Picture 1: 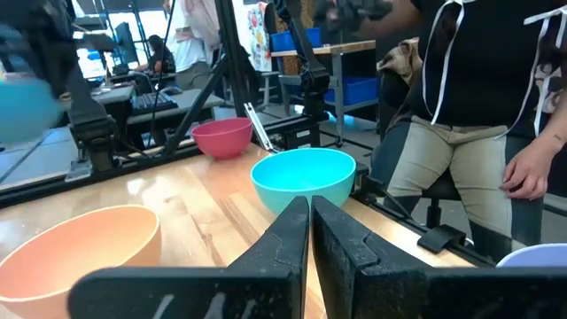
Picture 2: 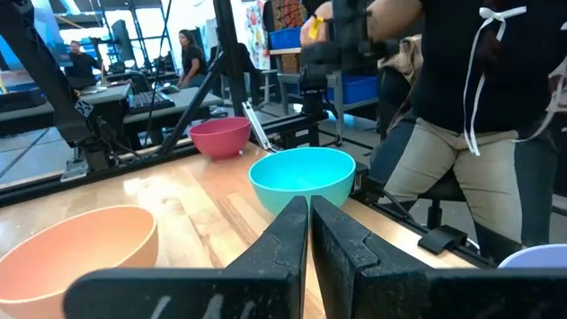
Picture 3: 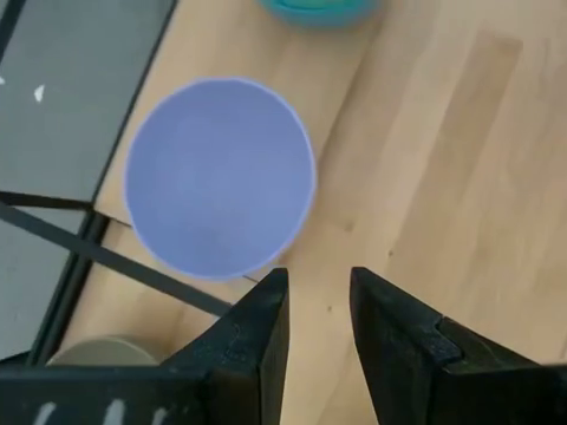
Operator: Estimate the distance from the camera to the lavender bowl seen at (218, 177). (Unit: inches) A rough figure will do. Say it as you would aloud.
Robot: Thirteen inches.
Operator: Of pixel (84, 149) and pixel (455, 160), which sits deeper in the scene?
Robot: Pixel (84, 149).
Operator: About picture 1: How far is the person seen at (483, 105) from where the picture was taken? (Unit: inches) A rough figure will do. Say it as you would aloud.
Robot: Twenty-two inches.
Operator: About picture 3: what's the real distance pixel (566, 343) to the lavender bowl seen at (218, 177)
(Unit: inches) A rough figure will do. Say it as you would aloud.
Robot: Fifteen inches.
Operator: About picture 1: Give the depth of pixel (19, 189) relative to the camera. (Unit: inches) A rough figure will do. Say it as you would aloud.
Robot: Twenty-four inches.
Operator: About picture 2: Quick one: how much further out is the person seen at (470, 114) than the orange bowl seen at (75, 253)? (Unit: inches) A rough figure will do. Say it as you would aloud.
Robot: Eight inches.
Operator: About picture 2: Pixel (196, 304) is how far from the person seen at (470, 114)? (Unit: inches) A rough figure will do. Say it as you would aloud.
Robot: Twenty-five inches.
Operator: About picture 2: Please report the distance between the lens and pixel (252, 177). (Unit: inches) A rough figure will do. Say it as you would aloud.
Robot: Sixteen inches.
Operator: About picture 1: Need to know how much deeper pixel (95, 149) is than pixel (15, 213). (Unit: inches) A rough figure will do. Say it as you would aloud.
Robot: Four inches.
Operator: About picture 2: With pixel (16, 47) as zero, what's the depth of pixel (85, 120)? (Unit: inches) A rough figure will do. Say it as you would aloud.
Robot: Four inches.
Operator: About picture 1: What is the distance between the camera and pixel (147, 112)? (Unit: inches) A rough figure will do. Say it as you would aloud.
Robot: Forty inches.
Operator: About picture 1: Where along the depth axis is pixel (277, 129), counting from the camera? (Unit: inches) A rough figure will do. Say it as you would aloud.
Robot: Thirty-four inches.
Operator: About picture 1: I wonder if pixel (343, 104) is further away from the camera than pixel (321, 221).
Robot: Yes.
